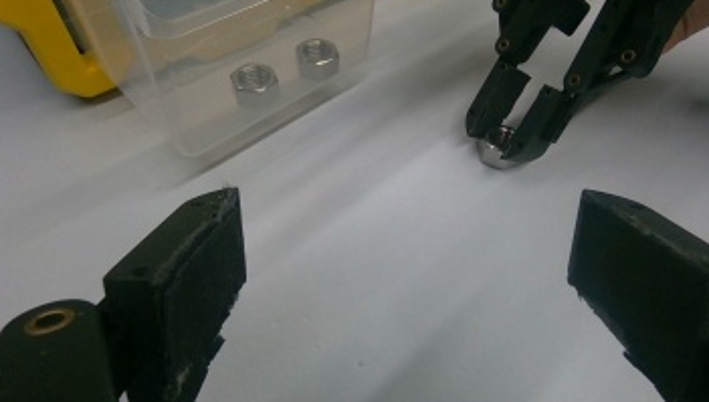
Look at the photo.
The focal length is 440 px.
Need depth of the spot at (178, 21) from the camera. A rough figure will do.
14 cm
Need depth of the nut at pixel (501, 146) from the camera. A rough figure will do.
23 cm
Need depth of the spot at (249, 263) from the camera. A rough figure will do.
20 cm
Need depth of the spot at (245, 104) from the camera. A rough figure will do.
21 cm
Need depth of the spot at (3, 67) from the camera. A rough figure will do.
27 cm
